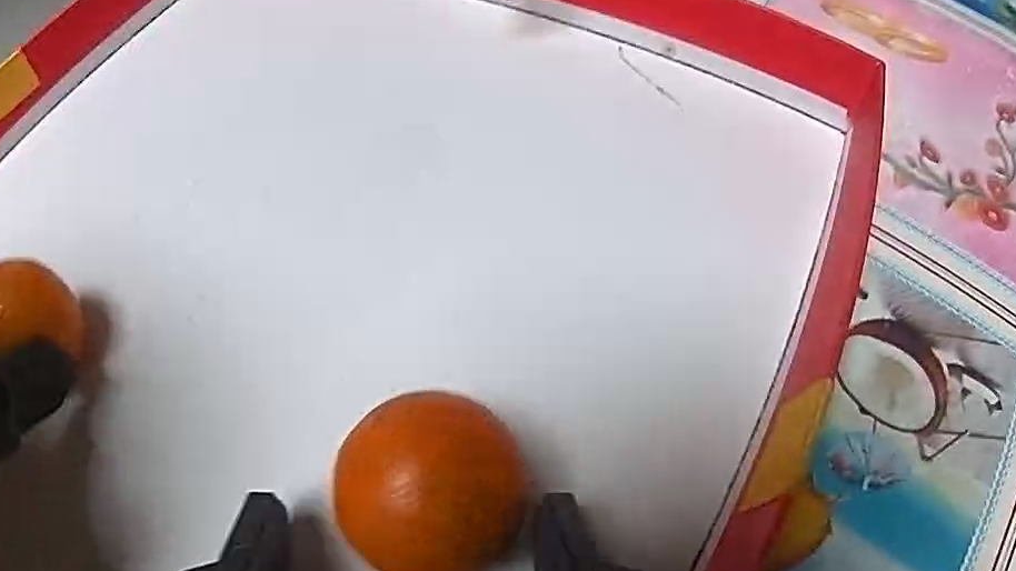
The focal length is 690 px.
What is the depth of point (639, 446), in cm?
13.2
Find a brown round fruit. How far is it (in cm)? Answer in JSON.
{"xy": [427, 481], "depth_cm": 10.6}
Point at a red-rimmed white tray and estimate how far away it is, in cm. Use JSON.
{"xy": [321, 174], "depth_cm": 18.3}
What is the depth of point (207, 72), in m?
0.217
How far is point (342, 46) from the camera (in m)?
0.213
